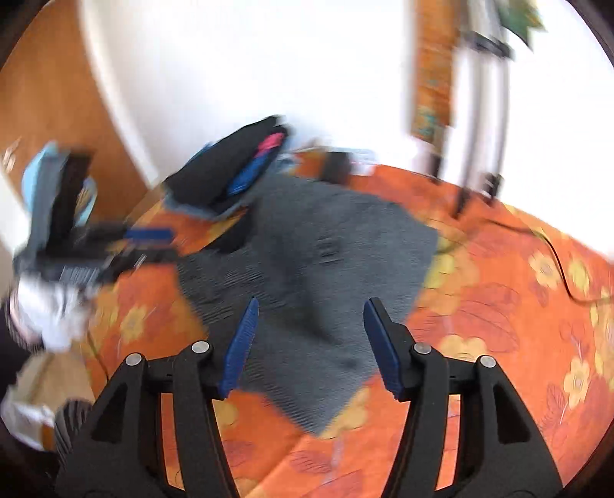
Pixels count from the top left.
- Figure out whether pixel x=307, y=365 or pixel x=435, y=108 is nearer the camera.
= pixel x=307, y=365
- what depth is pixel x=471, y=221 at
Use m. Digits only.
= 0.292
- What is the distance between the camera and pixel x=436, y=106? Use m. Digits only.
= 0.266
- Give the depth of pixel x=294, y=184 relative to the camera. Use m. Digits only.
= 0.273
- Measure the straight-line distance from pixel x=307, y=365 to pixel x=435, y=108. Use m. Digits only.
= 0.365
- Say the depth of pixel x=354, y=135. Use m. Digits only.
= 0.415
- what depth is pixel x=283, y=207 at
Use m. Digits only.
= 0.257
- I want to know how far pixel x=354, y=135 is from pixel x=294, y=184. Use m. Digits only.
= 0.224
